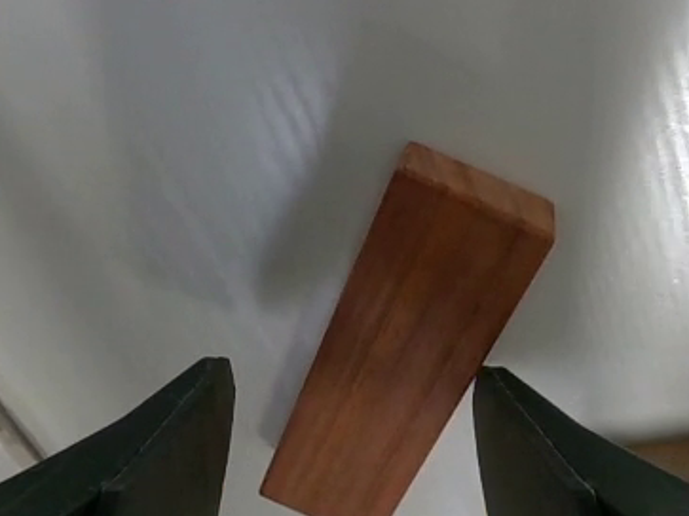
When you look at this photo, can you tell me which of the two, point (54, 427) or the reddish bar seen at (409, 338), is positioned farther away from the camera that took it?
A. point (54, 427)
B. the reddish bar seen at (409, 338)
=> A
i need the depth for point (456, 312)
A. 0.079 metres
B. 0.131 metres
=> B
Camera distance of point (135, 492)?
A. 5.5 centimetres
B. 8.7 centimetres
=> B
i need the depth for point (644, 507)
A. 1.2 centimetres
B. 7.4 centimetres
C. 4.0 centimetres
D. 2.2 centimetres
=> B
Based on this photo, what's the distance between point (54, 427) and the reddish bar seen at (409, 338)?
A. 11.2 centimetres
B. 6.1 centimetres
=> A
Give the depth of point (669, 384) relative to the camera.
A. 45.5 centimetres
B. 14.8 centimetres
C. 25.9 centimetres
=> B
